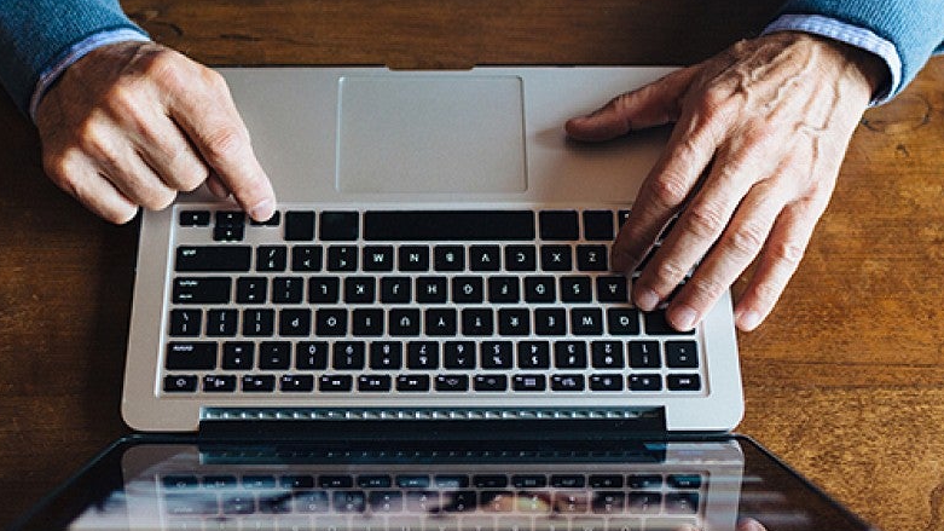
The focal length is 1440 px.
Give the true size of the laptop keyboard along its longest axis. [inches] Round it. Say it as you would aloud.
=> eleven inches
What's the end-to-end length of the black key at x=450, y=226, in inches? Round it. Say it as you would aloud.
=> four inches
